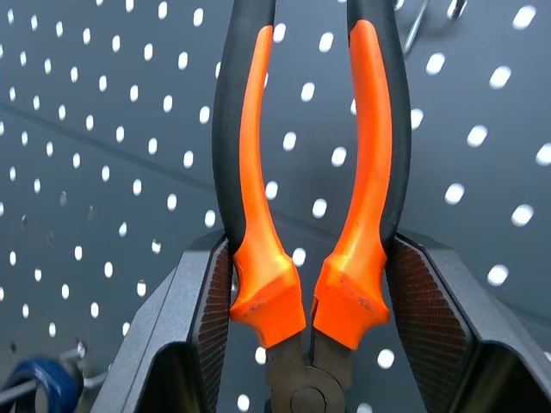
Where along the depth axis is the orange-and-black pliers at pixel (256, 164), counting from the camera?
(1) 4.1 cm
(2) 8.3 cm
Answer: (2) 8.3 cm
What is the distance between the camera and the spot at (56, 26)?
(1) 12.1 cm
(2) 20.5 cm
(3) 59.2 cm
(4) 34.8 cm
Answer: (2) 20.5 cm
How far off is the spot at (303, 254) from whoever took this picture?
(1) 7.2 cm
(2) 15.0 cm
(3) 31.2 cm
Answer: (2) 15.0 cm
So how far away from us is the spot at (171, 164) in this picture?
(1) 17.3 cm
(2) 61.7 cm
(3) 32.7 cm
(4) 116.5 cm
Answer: (1) 17.3 cm
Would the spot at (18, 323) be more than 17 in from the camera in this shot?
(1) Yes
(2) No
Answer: (2) No
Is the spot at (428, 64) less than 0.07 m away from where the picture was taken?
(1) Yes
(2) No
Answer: (2) No
